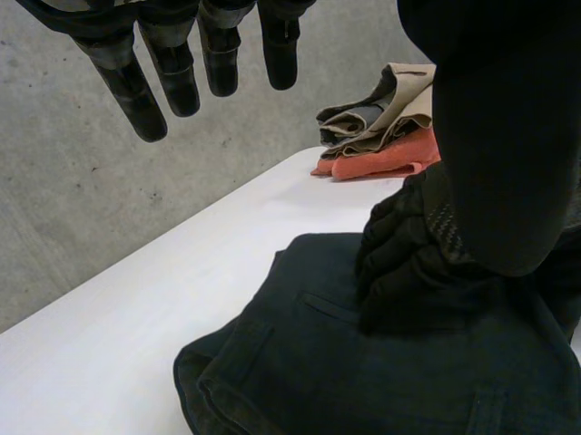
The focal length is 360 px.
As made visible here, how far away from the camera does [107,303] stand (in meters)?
0.511

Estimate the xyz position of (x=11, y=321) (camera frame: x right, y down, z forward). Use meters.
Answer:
(-0.440, 0.159, 0.554)

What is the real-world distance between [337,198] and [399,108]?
0.165 meters

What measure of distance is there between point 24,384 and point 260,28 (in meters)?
0.829

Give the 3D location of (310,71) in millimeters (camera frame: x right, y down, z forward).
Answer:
(55, -420, 995)

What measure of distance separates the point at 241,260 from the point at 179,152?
1.163 ft

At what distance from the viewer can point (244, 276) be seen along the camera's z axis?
448mm

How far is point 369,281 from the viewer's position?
24.4 cm

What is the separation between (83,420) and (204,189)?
532 millimetres

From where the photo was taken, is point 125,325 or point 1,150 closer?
point 125,325

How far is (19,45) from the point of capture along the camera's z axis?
1.768 ft

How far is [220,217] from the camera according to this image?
0.693 meters

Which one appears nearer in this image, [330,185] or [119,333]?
[119,333]

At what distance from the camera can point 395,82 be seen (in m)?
0.534

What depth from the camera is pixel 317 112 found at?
1.026 meters

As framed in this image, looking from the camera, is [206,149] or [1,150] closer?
[1,150]

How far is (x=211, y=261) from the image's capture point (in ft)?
1.700
